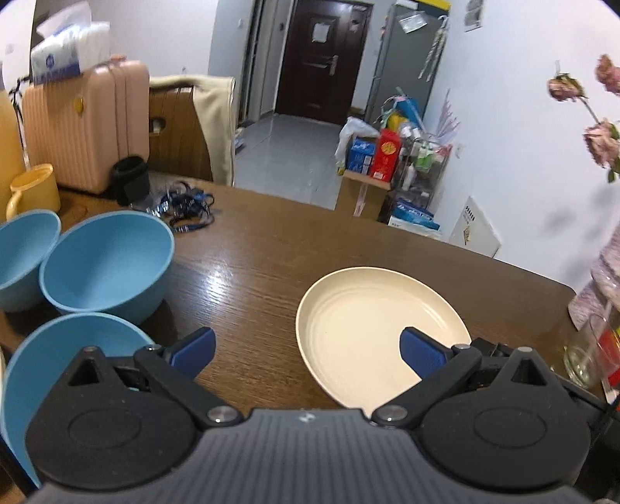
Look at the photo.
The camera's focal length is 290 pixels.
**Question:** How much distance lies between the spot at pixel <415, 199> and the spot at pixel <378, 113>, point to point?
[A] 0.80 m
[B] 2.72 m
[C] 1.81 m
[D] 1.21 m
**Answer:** [D]

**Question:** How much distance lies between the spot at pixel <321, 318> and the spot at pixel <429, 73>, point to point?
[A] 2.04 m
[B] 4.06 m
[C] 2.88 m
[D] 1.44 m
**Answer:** [C]

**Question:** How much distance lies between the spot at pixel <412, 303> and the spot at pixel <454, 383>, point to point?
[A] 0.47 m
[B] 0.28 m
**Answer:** [B]

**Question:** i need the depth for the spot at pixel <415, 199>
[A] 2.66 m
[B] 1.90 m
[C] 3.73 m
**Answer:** [B]

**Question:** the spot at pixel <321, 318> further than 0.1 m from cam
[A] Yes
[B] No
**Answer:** [A]

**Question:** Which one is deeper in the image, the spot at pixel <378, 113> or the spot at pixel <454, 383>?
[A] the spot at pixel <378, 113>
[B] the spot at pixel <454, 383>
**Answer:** [A]

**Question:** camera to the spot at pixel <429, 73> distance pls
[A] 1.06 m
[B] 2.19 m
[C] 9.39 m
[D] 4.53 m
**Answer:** [B]

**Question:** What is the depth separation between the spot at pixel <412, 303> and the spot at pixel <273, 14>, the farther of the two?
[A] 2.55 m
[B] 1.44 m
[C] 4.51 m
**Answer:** [A]

